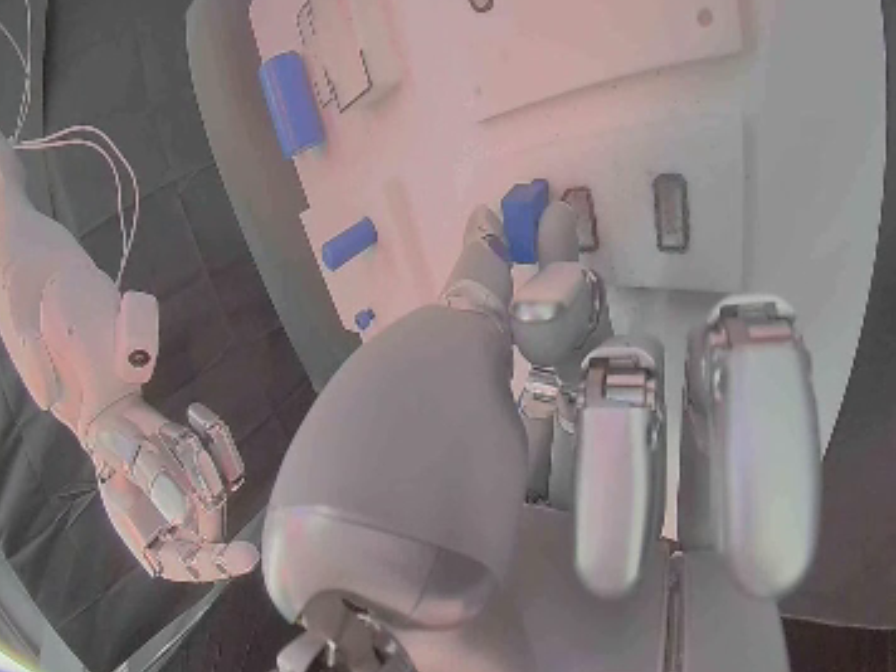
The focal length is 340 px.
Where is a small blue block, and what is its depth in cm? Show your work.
Position in the image: (283, 76)
Opposite edges: (276, 56), (306, 149)
Size in the image = √((306 - 276)² + (149 - 56)²) = 98 px
Physical size ≈ 6.3 cm
Depth = focal length · physical size / size in the image = 340 · 6.3 / 98 = 21.9 cm
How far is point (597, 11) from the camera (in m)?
0.097
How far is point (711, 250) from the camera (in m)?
0.109
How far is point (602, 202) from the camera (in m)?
0.128
